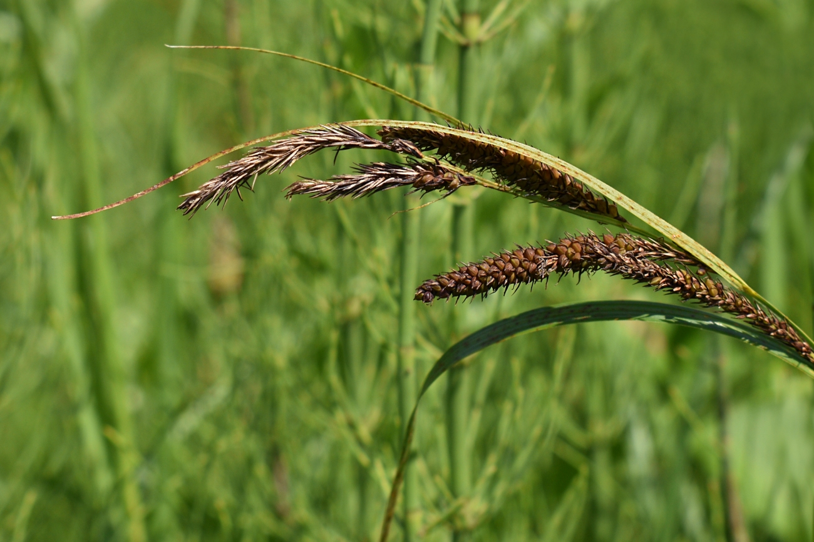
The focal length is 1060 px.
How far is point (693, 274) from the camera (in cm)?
15.9
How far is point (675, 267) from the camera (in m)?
0.159
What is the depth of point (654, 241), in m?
0.158
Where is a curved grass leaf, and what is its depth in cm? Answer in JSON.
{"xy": [330, 67], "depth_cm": 15.1}
